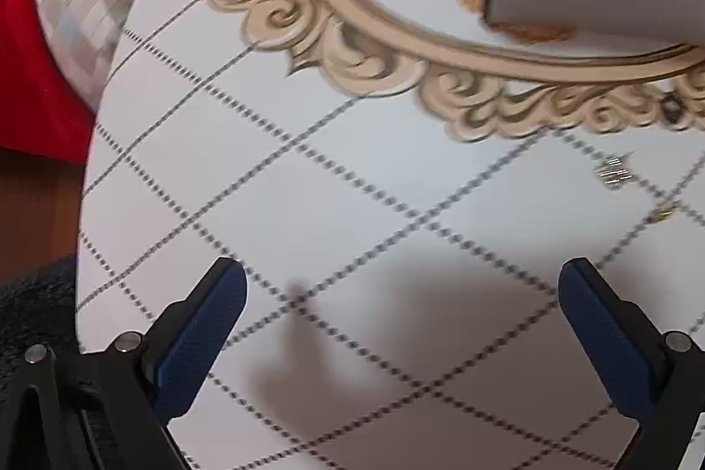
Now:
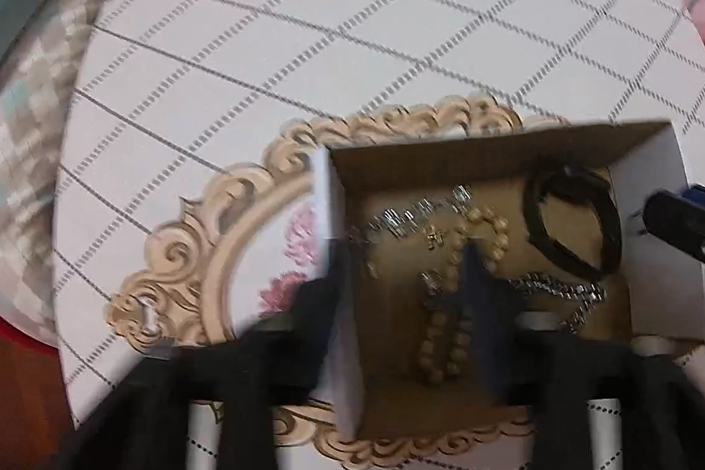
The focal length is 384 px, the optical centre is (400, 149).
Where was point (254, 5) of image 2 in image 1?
out of view
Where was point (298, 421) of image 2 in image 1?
[401, 61]
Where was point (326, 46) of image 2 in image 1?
out of view
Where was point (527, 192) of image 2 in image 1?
out of view
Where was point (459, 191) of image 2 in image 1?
out of view
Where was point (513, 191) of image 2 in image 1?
out of view
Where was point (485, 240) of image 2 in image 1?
out of view
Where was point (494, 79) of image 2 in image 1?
out of view
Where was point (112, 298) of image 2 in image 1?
out of view
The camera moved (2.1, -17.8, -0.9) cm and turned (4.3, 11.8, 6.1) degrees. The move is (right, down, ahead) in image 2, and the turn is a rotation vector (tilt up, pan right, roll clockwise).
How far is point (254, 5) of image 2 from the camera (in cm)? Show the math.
Same point in image 1: out of view, so can't triangulate
Depth by eye ≈ 25.5 cm
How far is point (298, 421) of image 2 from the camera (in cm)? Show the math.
Same point in image 1: (401, 61)
Lens distortion: too large to triangulate
Depth by eye ≈ 17.1 cm
